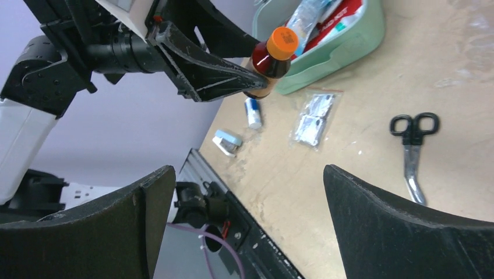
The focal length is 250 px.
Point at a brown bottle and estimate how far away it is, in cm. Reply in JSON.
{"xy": [270, 61], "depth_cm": 25.9}
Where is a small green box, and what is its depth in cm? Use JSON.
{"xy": [335, 53], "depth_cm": 43.9}
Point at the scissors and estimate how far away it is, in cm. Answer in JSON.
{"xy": [412, 135], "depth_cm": 36.1}
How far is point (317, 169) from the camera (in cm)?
46.9
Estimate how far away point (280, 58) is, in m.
0.252
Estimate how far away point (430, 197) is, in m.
0.330
